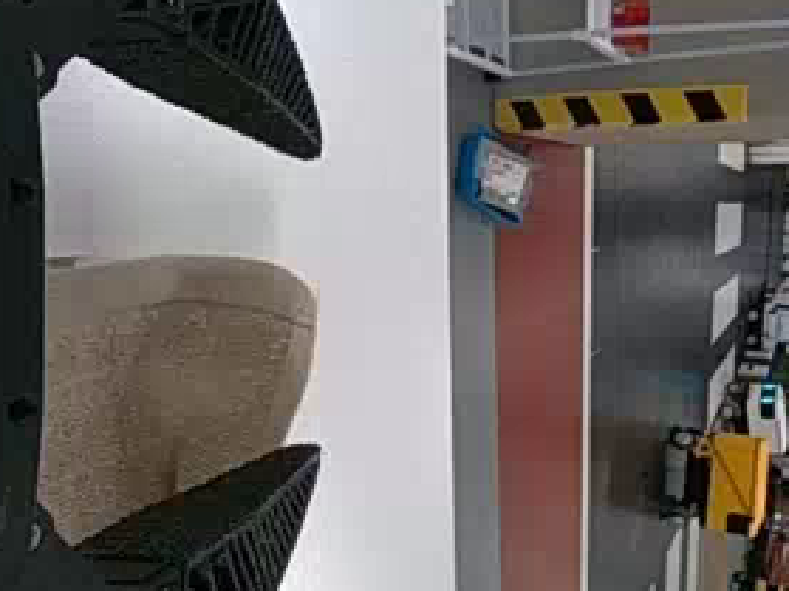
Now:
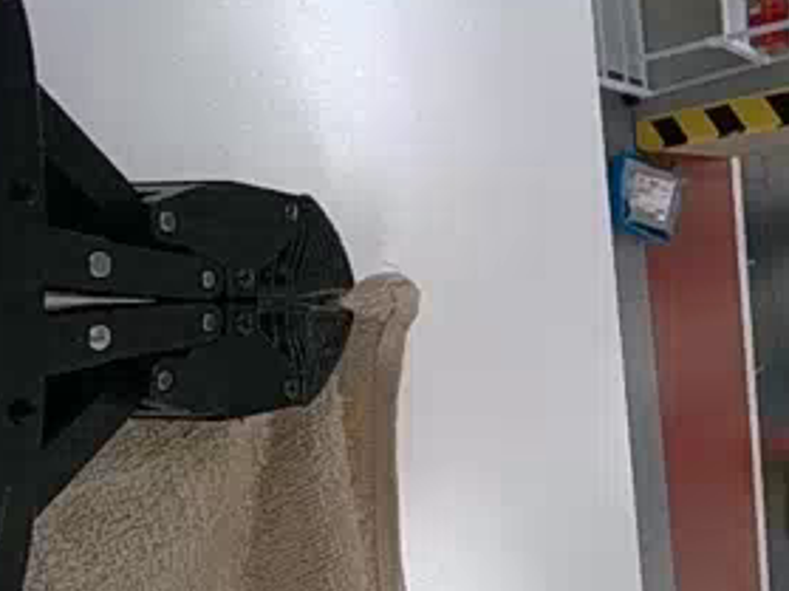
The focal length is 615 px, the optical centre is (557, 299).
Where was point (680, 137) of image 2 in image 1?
[537, 121]
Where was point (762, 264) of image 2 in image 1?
[606, 251]
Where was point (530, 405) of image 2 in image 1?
[347, 435]
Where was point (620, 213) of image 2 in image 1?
[471, 193]
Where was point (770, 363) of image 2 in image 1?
[605, 346]
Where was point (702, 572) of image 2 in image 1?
[527, 545]
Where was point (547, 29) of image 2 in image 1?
[393, 33]
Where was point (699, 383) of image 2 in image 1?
[538, 364]
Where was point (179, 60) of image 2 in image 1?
out of view
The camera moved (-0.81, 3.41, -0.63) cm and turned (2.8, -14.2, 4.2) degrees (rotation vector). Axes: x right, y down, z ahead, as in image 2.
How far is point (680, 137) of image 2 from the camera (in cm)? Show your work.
Match in image 1: (537, 121)
Lens distortion: small
With the camera's turn undone = (537, 121) rotated by (-2.8, 14.2, -4.2) degrees = (678, 146)
Disparity in y = 146 − 137 = 9 px, too small to triangulate
Depth by eye ≈ 196.9 cm
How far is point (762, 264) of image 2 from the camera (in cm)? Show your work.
Match in image 1: (606, 251)
Lens distortion: small
With the camera's turn undone = (606, 251) rotated by (-2.8, 14.2, -4.2) degrees = (763, 270)
Disparity in y = 270 − 264 = 6 px, too small to triangulate
Depth by eye ≈ 301.1 cm
